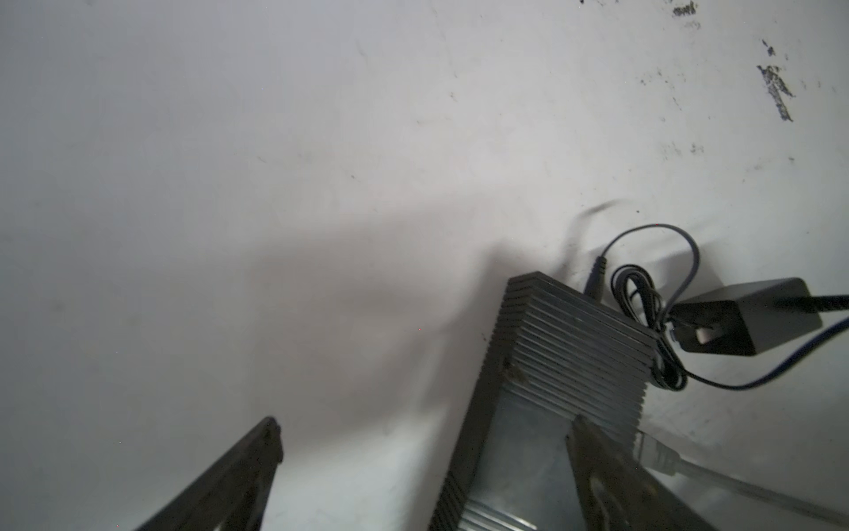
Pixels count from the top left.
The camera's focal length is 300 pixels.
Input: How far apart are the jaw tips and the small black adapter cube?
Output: ~16.0 centimeters
